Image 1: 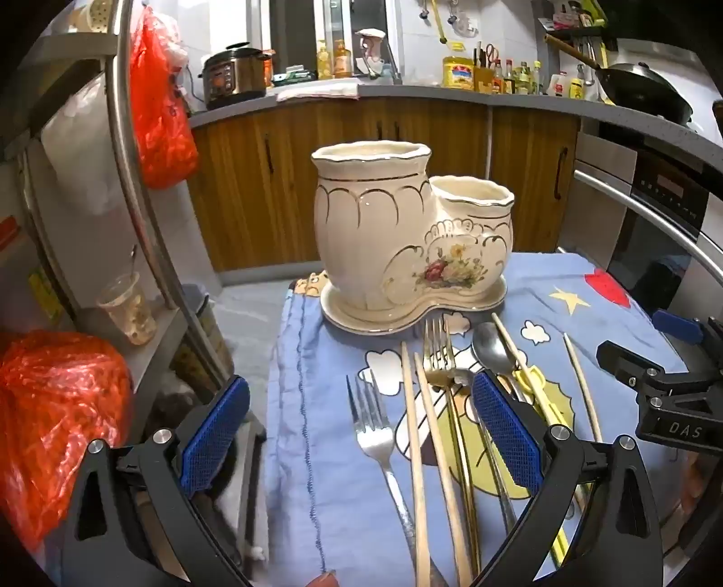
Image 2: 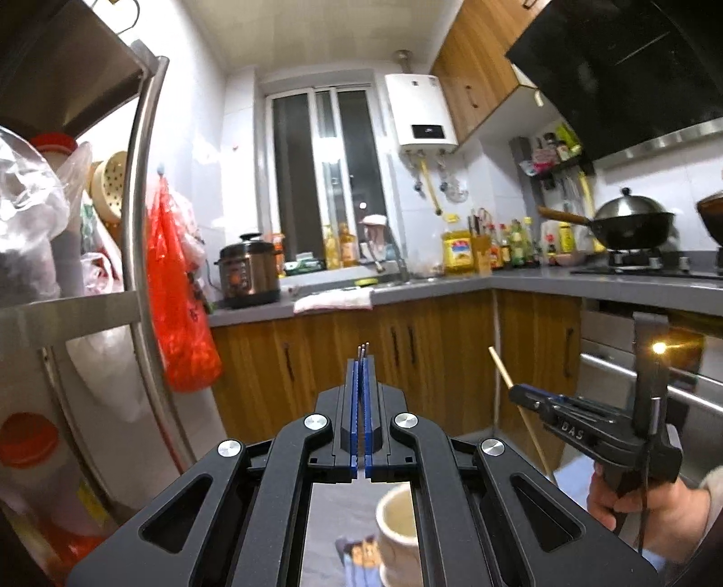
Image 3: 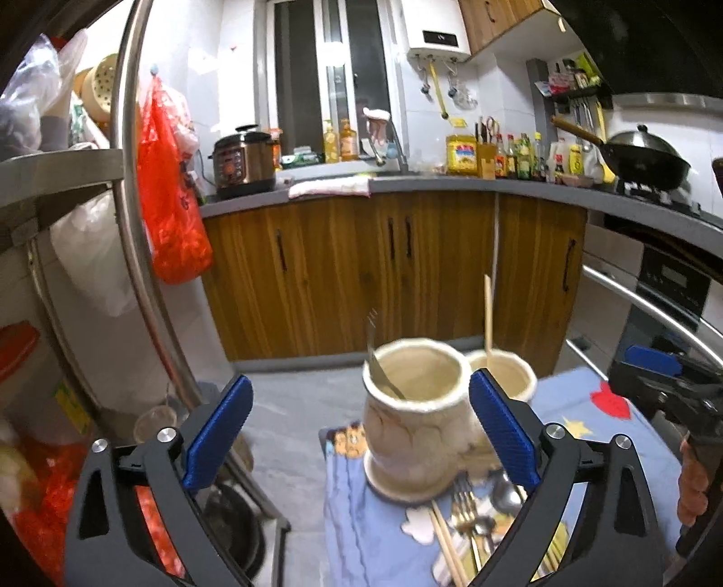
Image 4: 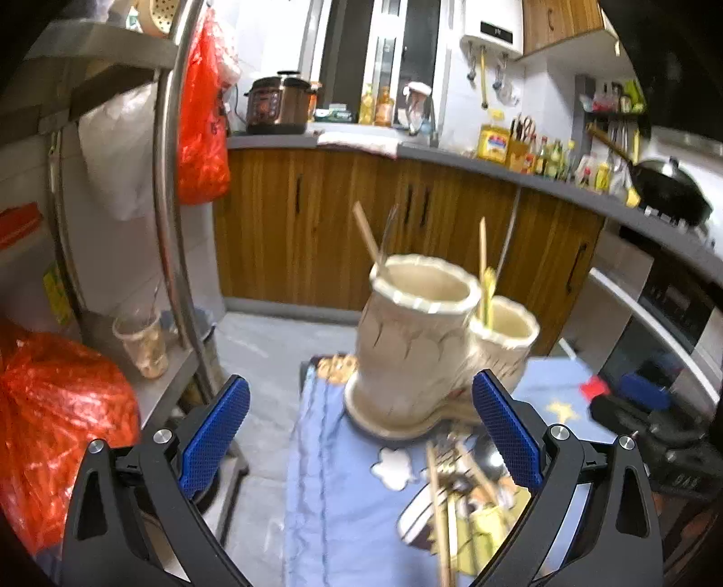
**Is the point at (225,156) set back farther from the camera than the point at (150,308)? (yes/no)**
yes

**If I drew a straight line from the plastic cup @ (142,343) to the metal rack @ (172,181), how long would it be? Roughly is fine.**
21 centimetres

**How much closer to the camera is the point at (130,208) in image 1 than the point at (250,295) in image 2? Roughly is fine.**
80 centimetres

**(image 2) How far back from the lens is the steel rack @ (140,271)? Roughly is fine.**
26 centimetres

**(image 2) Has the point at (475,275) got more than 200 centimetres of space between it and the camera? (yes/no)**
no

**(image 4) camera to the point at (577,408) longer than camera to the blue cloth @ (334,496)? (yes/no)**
yes

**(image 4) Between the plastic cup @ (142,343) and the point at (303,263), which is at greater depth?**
the point at (303,263)

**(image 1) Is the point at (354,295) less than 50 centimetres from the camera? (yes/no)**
yes

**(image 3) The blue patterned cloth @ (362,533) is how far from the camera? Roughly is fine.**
20 centimetres

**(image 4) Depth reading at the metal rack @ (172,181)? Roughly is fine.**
26 centimetres

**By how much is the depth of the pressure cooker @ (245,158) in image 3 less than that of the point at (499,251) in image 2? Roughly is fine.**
33 centimetres

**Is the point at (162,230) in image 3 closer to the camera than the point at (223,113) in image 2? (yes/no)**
yes

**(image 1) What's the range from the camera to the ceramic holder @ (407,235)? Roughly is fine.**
18 centimetres

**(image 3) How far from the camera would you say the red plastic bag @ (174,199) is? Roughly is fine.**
62 centimetres

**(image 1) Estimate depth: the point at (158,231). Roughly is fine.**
31 centimetres

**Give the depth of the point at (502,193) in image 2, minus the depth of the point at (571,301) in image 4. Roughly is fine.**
69 centimetres

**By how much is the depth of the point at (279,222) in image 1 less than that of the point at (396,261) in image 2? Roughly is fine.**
43 centimetres

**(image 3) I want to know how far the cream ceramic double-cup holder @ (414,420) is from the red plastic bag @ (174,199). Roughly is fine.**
81 centimetres

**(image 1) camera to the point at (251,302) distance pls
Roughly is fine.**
112 centimetres

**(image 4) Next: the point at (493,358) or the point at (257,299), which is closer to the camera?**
the point at (493,358)

